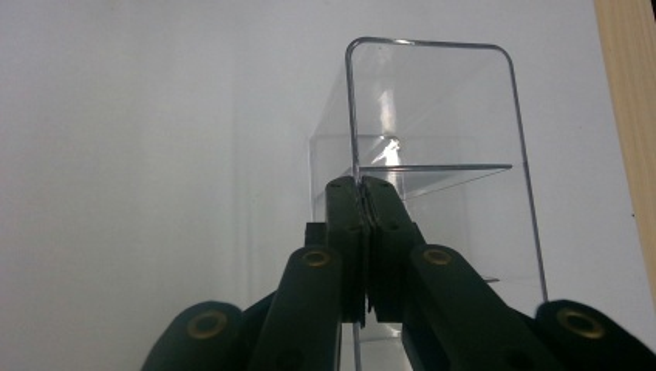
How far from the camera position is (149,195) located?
18.2 centimetres

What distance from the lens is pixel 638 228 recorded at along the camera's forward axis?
0.249 metres

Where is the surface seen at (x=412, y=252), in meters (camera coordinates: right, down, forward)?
(0.018, 0.015, 0.073)

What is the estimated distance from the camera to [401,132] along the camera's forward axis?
221 millimetres

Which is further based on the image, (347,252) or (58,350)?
(58,350)

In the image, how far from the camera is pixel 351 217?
3.40 inches

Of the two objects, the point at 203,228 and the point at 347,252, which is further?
the point at 203,228

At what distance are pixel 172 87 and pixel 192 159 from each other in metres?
0.045

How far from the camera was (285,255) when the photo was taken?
192 mm

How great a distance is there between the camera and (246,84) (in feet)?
0.668

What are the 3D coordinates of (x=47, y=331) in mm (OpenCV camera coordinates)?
(-137, 72, 164)

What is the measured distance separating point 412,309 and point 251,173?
14.2cm

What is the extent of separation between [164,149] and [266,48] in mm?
87

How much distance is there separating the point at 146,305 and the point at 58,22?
0.164 metres

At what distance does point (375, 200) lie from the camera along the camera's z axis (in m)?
0.093

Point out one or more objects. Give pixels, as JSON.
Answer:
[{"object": "rack", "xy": [432, 108]}]

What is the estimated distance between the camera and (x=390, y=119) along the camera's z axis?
0.715 feet

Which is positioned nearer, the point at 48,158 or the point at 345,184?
the point at 345,184
